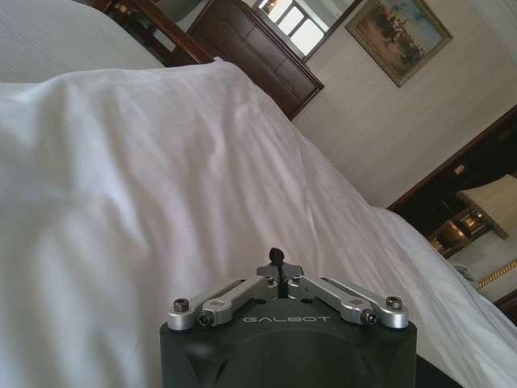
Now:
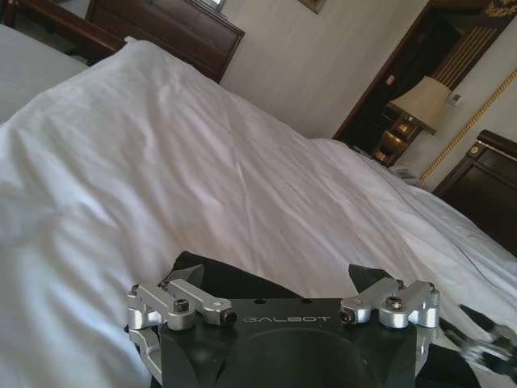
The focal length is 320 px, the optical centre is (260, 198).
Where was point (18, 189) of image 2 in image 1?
[23, 148]
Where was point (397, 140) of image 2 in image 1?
[460, 233]
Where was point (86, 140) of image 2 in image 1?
[146, 122]
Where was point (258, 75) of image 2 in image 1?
[325, 130]
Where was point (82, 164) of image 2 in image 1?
[131, 147]
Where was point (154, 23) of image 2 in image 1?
[241, 58]
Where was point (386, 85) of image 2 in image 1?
[454, 173]
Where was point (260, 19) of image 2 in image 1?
[341, 79]
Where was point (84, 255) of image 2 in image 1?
[76, 287]
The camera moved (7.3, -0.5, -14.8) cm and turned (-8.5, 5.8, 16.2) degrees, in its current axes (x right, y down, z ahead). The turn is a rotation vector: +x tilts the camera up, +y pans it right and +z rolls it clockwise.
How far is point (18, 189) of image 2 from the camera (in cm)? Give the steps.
In image 1: (23, 148)
Lens distortion: small
Without the rotation = (23, 148) rotated by (8.5, -5.8, -16.2) degrees = (-49, 174)
Parallax in x = -49 - 18 = -67 px
Pixels from centre = -49 - 260 = -309 px
Depth = (focal length · move right - pixels from centre · move ahead) / parallax = (320 · 7.3 - (-309) · (-14.8)) / (-67) = (2336 - 4573.2) / (-67) = -2237.2 / (-67) = 33.4 cm
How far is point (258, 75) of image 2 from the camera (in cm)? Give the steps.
In image 1: (325, 130)
Lens distortion: small
Without the rotation = (325, 130) rotated by (8.5, -5.8, -16.2) degrees = (265, 68)
Parallax in x = 265 - 258 = 7 px, too small to triangulate
Depth by eye ≈ 339.1 cm
